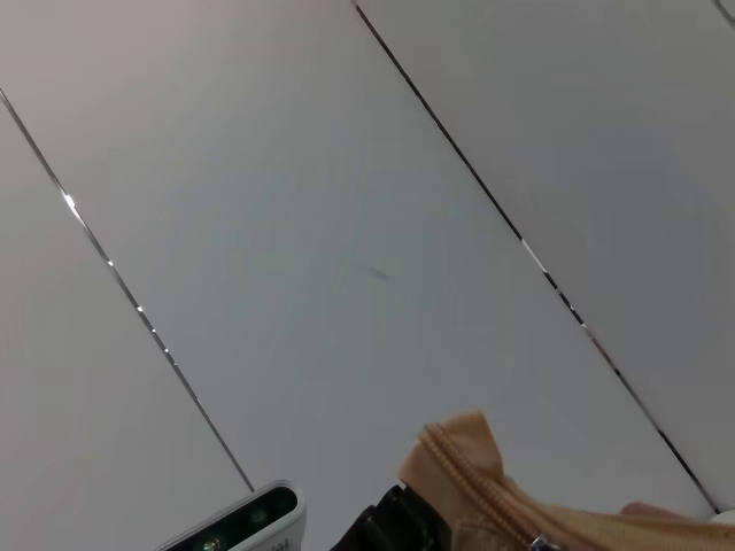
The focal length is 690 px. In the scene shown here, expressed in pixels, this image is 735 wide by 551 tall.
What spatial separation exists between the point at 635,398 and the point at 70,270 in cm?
62.1

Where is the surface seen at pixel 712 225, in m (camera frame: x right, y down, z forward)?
(0.325, -0.050, 0.677)

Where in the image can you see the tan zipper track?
(504, 509)

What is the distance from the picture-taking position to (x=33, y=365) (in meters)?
0.71

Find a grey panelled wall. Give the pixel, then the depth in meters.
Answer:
[346, 230], 0.777 meters

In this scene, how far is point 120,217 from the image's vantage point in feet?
2.46

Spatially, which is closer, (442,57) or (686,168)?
(686,168)

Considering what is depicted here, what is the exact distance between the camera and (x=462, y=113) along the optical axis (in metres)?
0.79

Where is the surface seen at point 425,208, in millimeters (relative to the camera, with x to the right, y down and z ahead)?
(57, -79, 792)

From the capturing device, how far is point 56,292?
28.70 inches

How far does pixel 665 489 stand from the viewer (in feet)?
2.48

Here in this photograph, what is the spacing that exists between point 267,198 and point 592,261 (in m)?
0.36

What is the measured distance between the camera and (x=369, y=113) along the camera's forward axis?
2.637 feet

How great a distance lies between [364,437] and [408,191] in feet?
0.92

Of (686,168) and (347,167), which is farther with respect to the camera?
(347,167)

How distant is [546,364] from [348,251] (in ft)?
0.83

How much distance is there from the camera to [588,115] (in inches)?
28.50

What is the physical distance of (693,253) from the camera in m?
0.70
